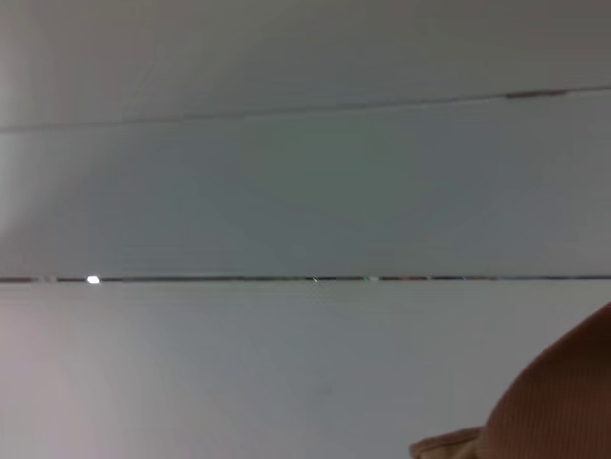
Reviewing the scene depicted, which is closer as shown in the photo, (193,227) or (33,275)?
(193,227)

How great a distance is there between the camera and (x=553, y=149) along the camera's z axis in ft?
1.812

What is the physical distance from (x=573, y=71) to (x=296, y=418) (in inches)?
22.57

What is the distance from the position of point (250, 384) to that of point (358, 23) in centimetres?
57.7

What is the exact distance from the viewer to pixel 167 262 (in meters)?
0.880

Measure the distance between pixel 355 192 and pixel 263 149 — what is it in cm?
12.6

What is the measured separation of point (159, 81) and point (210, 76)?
0.047 metres

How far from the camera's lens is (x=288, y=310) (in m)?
0.885

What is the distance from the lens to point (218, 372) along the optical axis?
86.3 centimetres

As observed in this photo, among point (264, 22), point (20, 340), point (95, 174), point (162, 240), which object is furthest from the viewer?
point (20, 340)

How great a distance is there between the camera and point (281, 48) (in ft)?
1.498

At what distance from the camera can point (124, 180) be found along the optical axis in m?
0.664

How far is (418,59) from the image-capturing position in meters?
0.456

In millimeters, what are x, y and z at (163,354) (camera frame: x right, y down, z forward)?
(-227, 189, 892)

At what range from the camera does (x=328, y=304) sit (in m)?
0.877

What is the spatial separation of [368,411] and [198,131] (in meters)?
0.458

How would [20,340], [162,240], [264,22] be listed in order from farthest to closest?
[20,340] → [162,240] → [264,22]

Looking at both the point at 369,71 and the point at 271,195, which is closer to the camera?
the point at 369,71

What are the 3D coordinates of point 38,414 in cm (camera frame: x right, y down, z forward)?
(-41.4, 27.8, 88.4)

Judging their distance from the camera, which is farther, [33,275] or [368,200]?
[33,275]

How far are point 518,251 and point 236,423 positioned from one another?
0.457 meters

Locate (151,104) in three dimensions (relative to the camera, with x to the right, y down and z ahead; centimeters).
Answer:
(-14.7, -11.6, 53.4)

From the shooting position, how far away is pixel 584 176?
23.36 inches
